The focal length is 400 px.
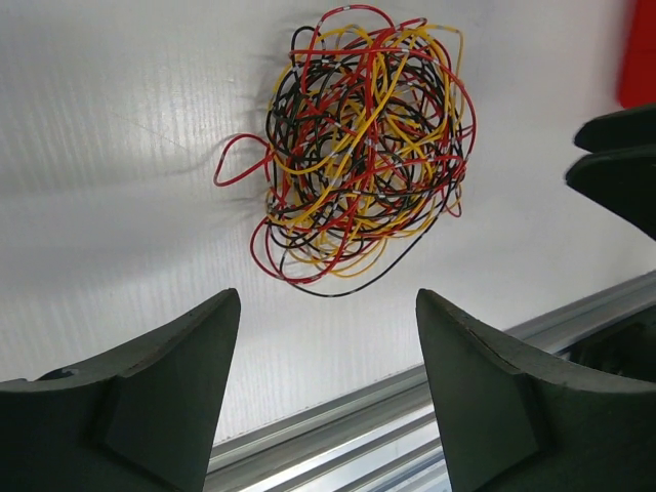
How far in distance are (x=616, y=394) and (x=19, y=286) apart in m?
0.196

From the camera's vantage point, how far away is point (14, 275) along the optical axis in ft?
0.522

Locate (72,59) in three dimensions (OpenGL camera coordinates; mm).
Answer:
(-98, 73, -150)

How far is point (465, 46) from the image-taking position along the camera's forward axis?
0.790 feet

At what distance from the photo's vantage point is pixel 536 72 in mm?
277

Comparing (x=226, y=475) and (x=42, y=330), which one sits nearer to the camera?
(x=42, y=330)

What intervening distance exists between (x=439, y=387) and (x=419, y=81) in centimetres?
15.8

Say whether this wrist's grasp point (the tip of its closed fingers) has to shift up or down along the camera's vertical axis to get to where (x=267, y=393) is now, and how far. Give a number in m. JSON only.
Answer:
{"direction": "down", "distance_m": 0.065}

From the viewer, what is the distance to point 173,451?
0.091 m

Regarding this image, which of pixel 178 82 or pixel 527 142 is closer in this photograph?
pixel 178 82

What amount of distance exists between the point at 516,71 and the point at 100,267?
0.900ft

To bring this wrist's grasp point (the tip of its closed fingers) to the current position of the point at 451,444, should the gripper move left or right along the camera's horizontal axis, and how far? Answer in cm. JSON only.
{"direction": "right", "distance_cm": 3.5}

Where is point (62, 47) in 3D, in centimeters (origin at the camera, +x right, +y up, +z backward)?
(-10.0, 7.6, -14.8)

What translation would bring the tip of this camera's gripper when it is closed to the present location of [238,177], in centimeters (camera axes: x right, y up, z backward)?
(-4.2, 5.2, -4.1)

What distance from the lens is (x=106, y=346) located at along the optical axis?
18.4 centimetres

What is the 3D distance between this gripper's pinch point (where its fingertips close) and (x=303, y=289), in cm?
7.9

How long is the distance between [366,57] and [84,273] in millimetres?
156

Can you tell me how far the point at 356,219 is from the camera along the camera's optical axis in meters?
0.198

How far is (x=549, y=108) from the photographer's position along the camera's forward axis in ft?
0.962

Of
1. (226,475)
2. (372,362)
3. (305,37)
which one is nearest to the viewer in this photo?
(305,37)

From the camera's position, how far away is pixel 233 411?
0.745 ft

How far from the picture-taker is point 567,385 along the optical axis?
0.062 metres

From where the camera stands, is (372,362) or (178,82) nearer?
(178,82)

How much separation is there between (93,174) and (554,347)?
40.4 cm

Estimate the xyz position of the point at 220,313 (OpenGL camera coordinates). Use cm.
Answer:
(-3.5, -1.9, -12.8)

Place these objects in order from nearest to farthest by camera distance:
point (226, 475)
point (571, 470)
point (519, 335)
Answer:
point (571, 470) → point (226, 475) → point (519, 335)

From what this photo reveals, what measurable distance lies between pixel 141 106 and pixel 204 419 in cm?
12.8
